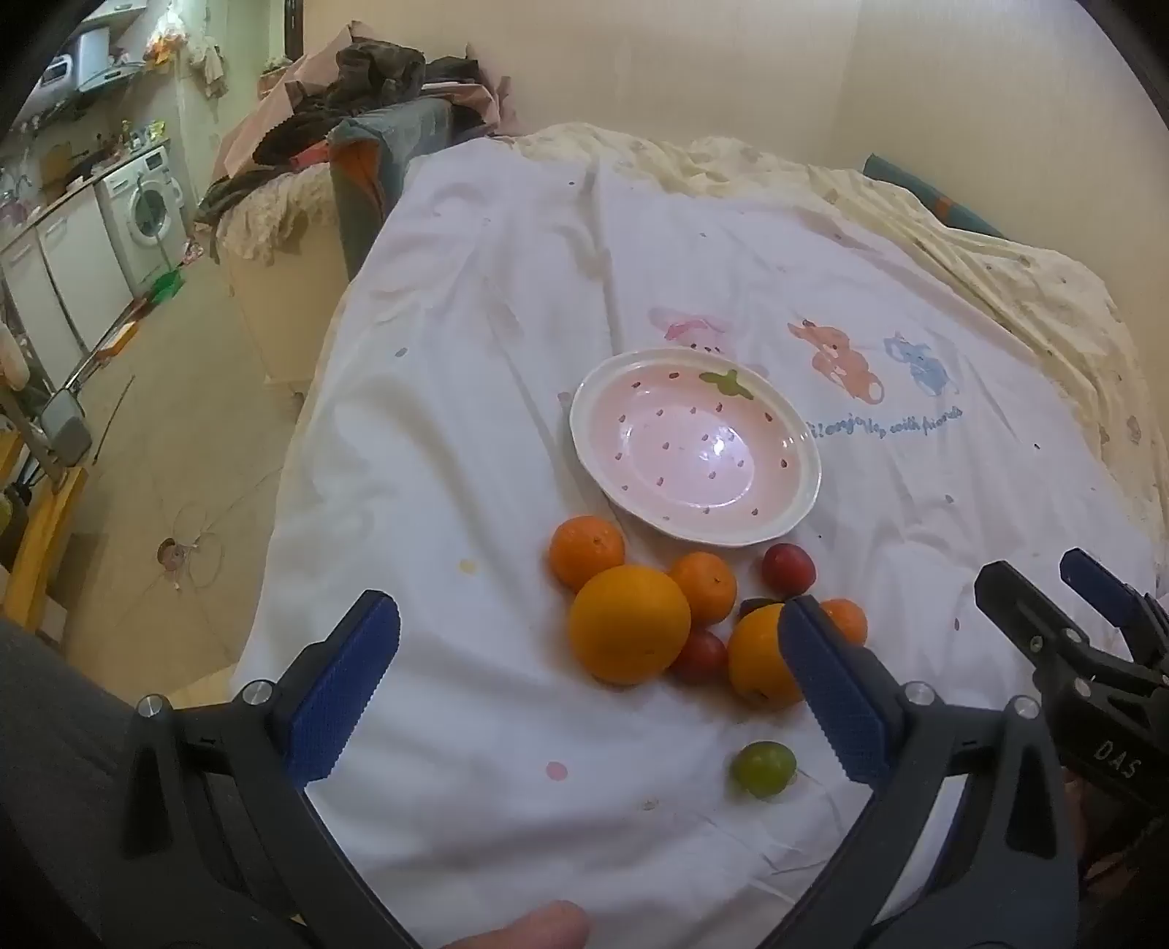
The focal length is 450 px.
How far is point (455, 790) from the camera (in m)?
0.16
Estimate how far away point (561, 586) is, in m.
0.25
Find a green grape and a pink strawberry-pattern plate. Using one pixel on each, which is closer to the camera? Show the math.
Green grape: at (763, 769), depth ≈ 17.6 cm
Pink strawberry-pattern plate: at (796, 504), depth ≈ 30.1 cm
Depths: 17.6 < 30.1
Closer: green grape
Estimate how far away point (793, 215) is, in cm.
76.1
